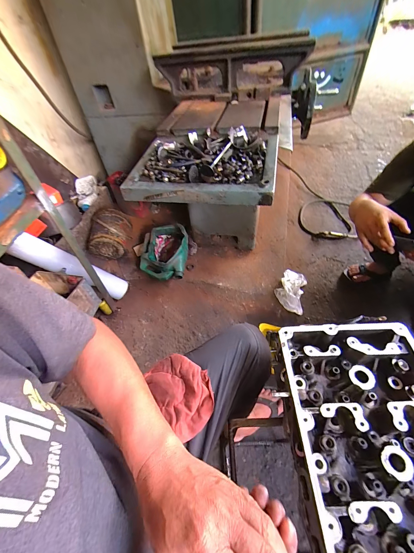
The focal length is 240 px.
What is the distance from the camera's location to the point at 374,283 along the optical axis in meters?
1.092

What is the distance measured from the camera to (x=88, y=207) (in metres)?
1.339

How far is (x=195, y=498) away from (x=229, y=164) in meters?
0.658

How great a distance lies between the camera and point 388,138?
2.144 m

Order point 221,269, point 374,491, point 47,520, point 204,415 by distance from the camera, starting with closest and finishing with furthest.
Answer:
point 47,520 → point 374,491 → point 204,415 → point 221,269

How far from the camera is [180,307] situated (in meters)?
1.106

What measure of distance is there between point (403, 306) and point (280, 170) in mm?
1115

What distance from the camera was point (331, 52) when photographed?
1.840m

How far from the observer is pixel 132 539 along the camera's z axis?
0.247 m

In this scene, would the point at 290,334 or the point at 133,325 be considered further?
the point at 133,325

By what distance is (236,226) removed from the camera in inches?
44.91

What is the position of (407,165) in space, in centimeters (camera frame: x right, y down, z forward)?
(65.5, -36.2, 78.3)

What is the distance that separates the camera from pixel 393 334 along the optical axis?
1.360 ft

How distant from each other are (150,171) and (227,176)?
22.3 cm

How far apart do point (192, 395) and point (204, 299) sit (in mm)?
707

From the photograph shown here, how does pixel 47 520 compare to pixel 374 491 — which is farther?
pixel 374 491

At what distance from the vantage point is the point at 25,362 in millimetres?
249

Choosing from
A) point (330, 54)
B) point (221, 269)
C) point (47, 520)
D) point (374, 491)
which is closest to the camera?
point (47, 520)

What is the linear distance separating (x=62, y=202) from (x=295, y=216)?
1.259 meters

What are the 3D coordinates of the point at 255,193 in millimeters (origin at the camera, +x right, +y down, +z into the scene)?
(116, -197, 569)

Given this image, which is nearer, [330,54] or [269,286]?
[269,286]

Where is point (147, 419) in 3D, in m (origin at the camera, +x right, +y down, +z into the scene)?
(-0.070, 0.168, 0.282)

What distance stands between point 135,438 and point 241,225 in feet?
3.248
